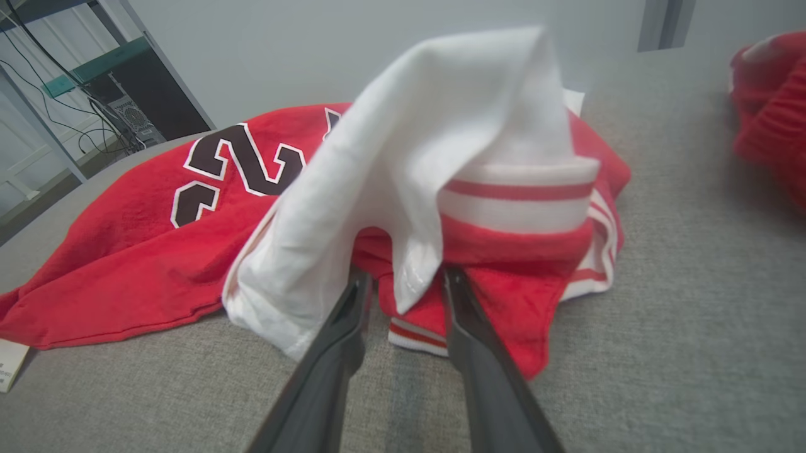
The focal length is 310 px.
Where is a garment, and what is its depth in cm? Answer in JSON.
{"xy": [451, 168], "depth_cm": 7.2}
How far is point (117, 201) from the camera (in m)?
0.207
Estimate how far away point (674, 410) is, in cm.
8.9
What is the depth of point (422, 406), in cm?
10.6
